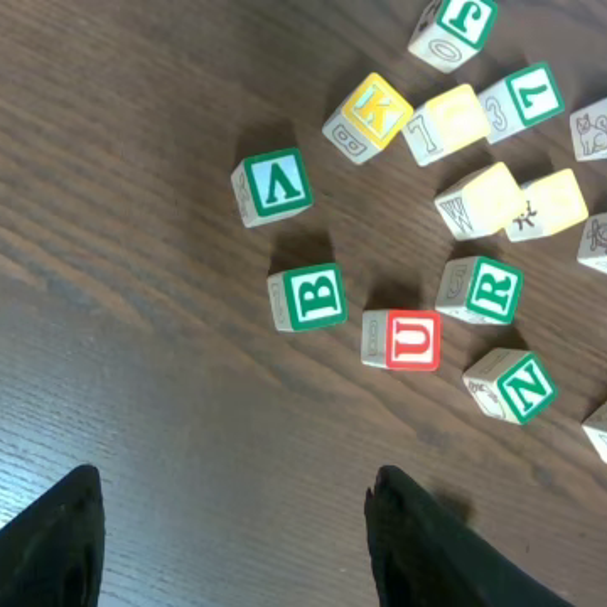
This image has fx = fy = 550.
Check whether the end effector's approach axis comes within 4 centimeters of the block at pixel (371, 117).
No

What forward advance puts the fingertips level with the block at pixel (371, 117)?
22.2 centimeters

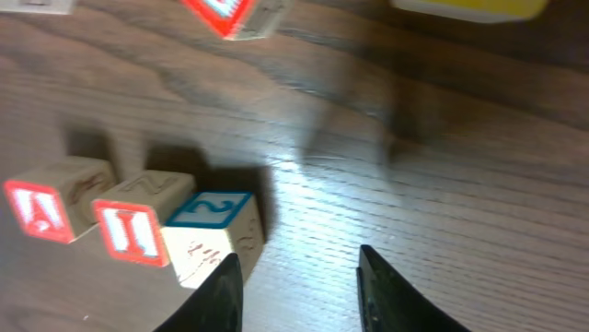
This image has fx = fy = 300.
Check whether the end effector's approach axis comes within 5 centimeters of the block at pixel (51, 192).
No

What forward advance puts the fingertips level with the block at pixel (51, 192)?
3.7 centimeters

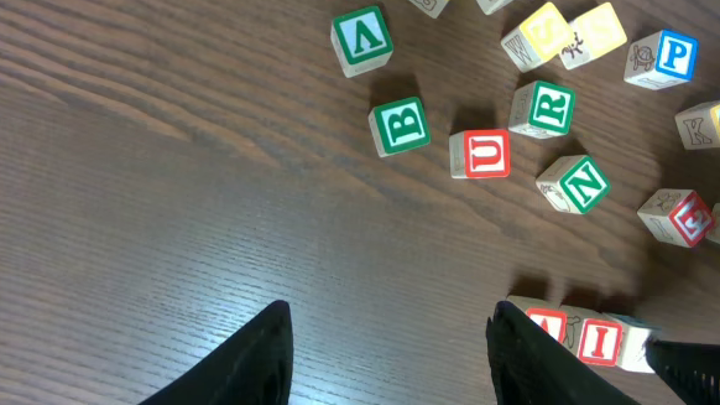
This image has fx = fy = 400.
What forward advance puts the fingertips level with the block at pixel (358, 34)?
18.6 centimeters

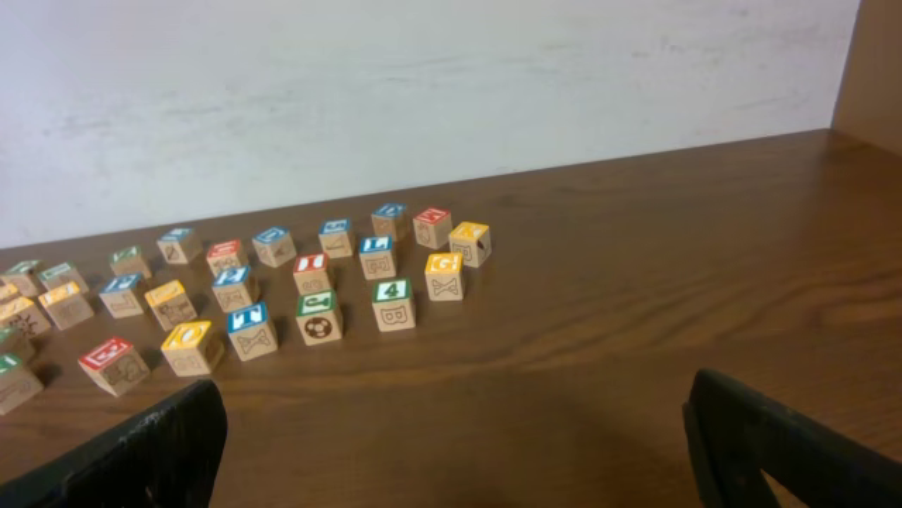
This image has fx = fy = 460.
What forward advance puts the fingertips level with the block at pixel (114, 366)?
20.0 centimeters

